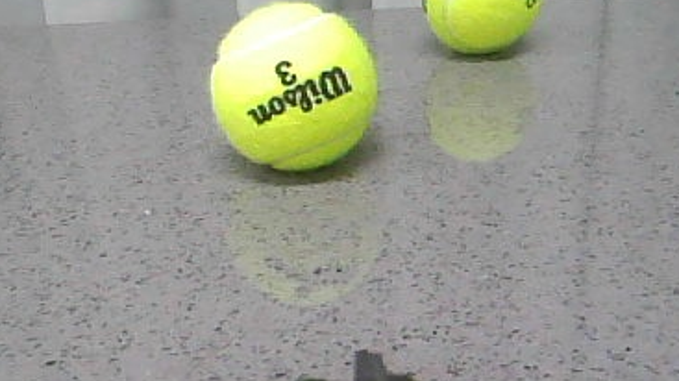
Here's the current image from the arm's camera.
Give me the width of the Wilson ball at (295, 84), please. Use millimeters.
65 millimeters wide.

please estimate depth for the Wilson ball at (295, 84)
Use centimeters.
34 centimeters, roughly.

